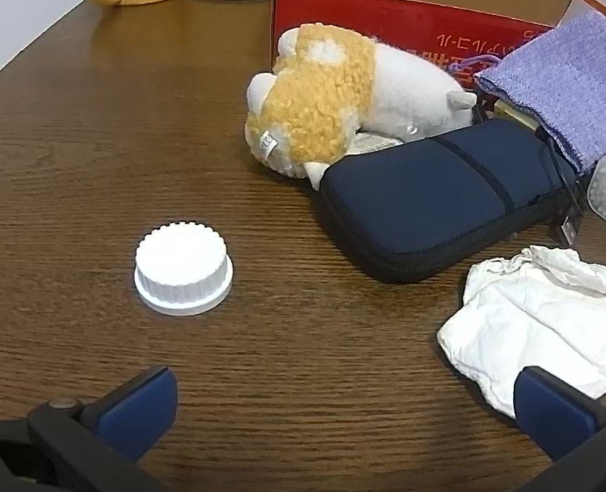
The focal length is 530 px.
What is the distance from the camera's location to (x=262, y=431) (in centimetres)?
17.2

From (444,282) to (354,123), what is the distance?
9.5 centimetres

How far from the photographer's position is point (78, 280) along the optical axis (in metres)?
0.218

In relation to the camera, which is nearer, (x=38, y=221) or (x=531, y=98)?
(x=38, y=221)

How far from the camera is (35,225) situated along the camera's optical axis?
243mm

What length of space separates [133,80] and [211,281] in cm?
23.5

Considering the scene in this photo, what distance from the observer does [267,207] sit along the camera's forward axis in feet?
0.862

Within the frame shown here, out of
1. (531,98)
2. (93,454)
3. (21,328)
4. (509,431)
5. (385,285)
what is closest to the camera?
(93,454)

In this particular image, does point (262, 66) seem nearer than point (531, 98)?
No

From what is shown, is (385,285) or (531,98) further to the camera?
(531,98)

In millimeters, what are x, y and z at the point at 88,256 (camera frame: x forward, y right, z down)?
(230, -99, 5)

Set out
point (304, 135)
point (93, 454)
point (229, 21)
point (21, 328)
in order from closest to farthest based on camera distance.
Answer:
1. point (93, 454)
2. point (21, 328)
3. point (304, 135)
4. point (229, 21)

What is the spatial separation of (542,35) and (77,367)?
0.352 meters

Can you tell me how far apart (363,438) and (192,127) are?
22.2cm

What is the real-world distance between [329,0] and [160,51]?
162 mm

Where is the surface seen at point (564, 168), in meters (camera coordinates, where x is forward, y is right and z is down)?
(0.262, 0.142, -0.042)

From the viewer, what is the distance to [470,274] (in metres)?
0.222

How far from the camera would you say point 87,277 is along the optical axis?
0.219 m

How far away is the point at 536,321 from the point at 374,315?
67mm

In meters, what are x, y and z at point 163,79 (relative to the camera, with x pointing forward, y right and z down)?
(0.374, -0.106, -0.123)

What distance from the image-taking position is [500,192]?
236mm

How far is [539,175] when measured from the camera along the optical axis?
0.815 ft

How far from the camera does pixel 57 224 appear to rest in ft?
0.801
